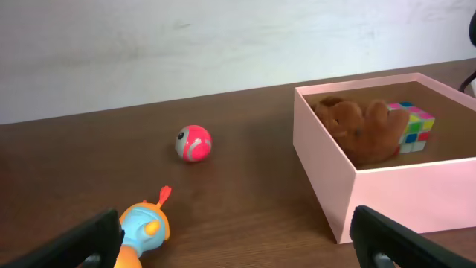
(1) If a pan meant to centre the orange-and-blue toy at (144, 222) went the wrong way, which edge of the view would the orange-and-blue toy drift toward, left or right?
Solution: Left.
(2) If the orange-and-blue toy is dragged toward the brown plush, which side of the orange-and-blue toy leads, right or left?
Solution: Right.
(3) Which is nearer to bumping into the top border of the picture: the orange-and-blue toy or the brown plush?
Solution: The brown plush.
